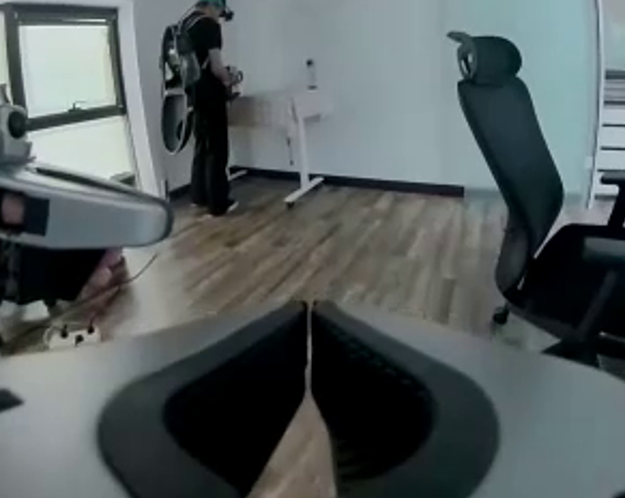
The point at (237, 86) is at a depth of two hundred twenty-nine centimetres.
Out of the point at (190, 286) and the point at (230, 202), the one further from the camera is the point at (230, 202).
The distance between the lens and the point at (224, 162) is two hundred forty-five centimetres.
